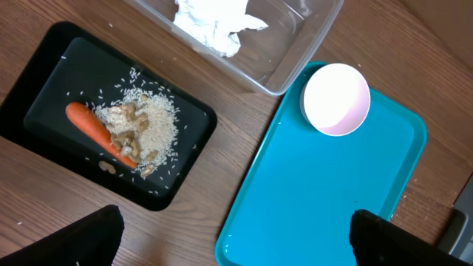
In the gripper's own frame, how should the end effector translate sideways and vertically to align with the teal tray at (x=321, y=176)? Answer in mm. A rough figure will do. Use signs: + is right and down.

158, 201

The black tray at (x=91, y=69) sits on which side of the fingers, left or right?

left

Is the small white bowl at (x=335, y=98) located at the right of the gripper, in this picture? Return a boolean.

True

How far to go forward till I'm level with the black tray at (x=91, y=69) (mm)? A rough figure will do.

309

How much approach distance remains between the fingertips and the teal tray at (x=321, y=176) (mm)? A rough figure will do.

303

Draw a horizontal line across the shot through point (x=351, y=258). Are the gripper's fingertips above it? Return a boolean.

True

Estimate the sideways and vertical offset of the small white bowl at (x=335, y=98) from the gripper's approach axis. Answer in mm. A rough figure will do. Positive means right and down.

176, 61

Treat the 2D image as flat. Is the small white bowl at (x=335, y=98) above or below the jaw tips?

Above

